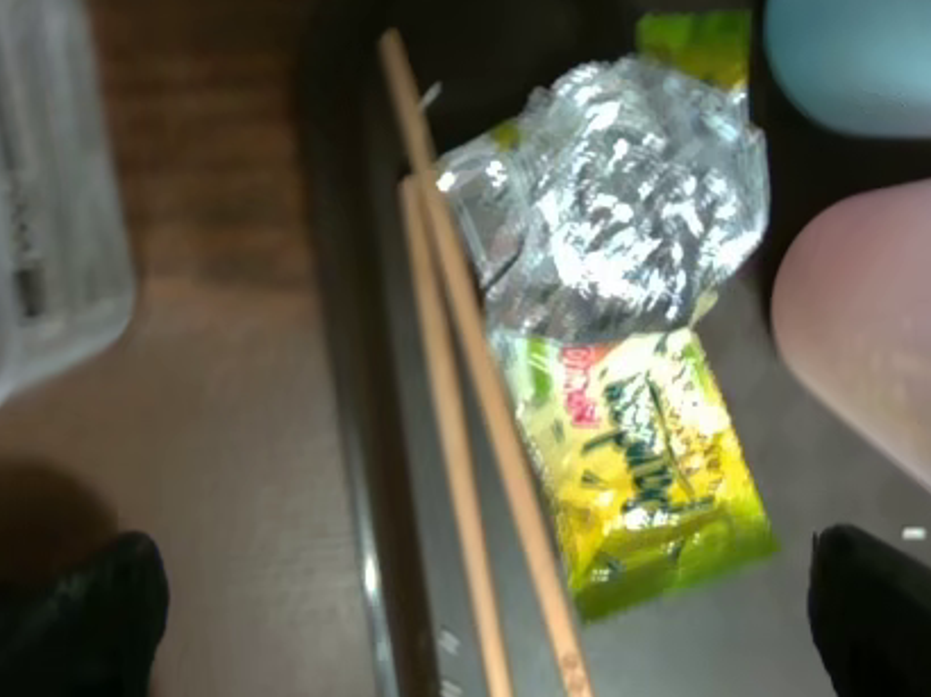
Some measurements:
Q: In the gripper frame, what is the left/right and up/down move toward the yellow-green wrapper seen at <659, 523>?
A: 1.8 in right / 2.5 in down
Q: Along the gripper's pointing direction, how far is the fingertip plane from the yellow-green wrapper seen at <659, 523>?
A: 3.0 in
